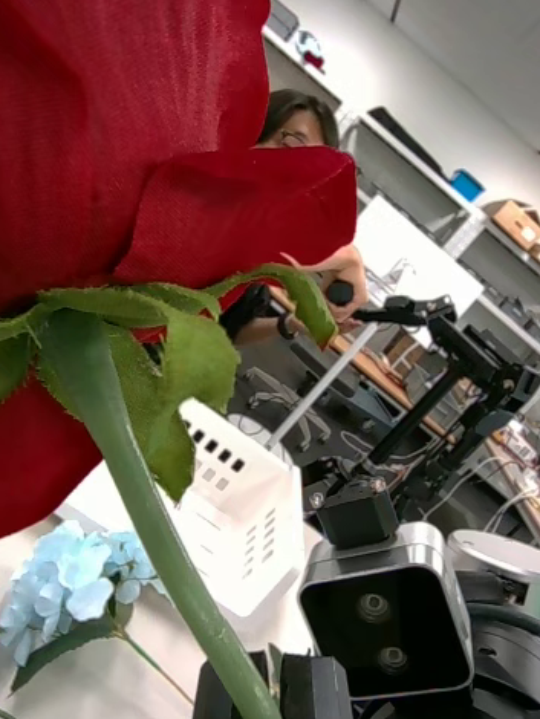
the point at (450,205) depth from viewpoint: 553 cm.
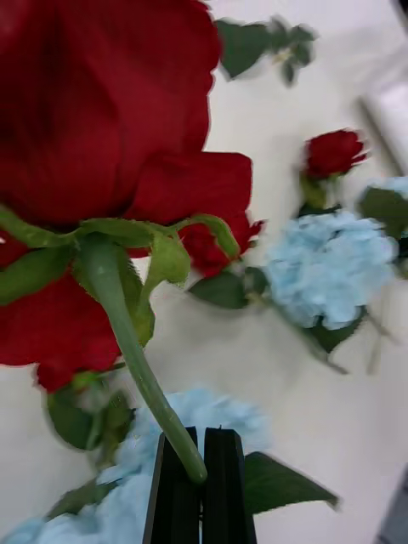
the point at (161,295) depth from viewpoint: 34 cm.
